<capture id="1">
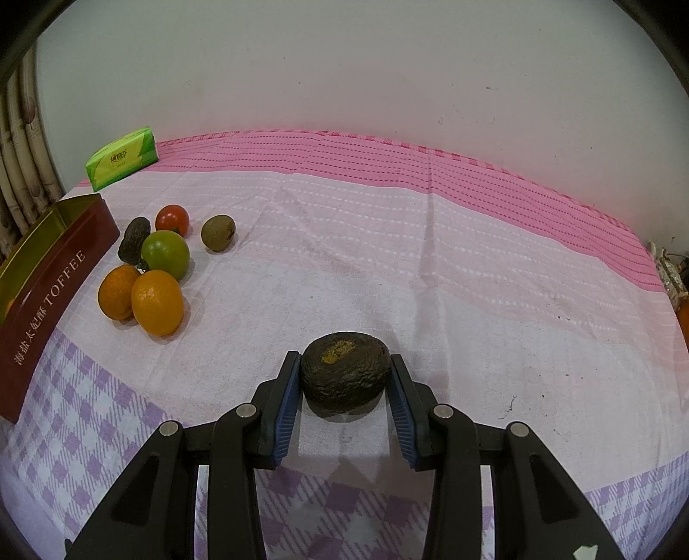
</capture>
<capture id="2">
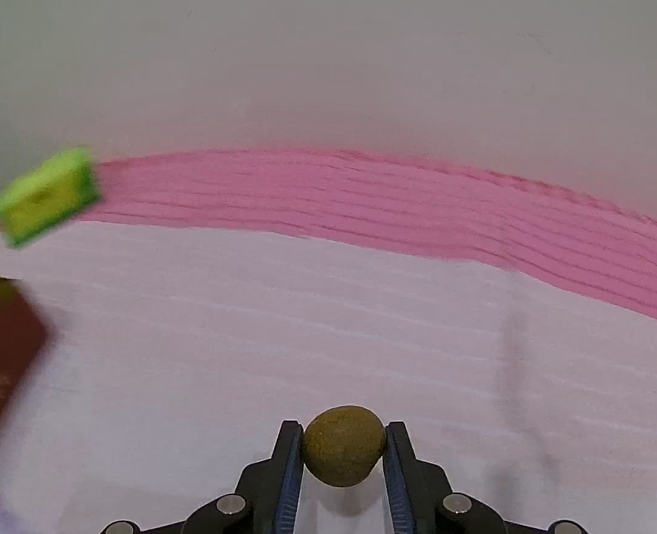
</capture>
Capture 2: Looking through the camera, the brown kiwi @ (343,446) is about 3.8 in away.
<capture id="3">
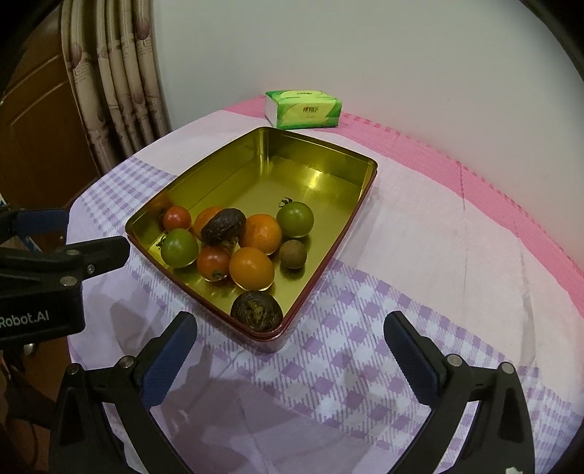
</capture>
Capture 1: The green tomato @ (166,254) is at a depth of 5.5 in.
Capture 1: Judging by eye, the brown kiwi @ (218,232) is 6.6 in from the camera.
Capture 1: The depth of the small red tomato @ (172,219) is 6.8 in.
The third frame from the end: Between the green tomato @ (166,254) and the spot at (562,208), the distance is 17.4 in.
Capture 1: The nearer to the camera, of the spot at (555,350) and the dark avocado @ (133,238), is the spot at (555,350).
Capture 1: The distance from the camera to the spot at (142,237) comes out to 6.3 in.
